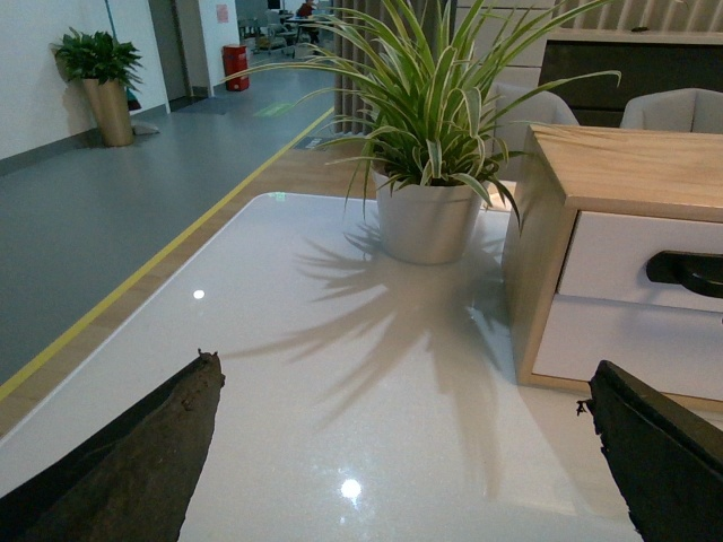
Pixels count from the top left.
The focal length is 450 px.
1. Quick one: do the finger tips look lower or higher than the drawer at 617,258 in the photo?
Lower
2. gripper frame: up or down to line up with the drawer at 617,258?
Down
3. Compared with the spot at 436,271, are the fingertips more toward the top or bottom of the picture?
Bottom
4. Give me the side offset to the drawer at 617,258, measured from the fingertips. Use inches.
Right: 8.0 inches
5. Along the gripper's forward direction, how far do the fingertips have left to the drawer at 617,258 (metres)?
0.251 metres
